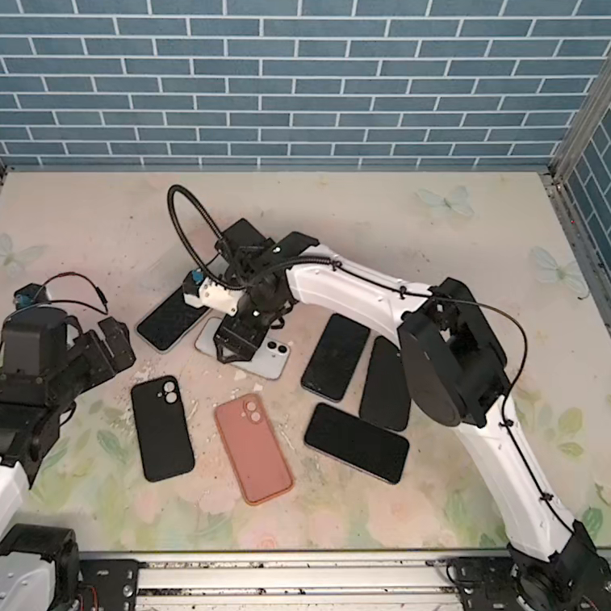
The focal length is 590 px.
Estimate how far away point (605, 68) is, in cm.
107.9
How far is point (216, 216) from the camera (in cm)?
115.4
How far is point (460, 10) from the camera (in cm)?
100.1
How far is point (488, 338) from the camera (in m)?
0.619
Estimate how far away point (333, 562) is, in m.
0.790
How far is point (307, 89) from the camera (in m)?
1.114
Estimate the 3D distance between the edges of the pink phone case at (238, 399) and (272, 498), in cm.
14.8
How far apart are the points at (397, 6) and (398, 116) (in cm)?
24.1
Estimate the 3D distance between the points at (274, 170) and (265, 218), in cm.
13.9
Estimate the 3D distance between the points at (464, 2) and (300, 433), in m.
0.740
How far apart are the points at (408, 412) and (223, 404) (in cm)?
28.1
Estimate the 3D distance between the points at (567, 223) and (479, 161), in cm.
21.1
